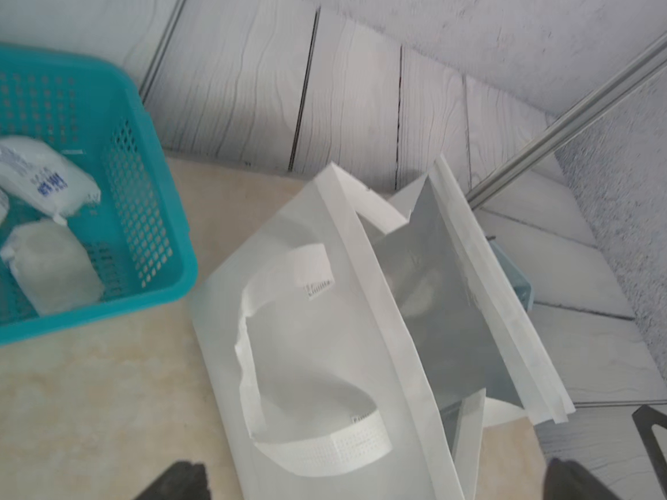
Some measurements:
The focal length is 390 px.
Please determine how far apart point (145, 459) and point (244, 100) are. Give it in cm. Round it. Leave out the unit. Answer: 40
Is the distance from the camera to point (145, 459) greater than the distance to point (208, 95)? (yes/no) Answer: No
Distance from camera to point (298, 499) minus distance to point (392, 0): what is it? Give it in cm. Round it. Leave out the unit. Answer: -19
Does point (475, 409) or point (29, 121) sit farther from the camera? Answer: point (29, 121)
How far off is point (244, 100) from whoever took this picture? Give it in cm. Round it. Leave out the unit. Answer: 51
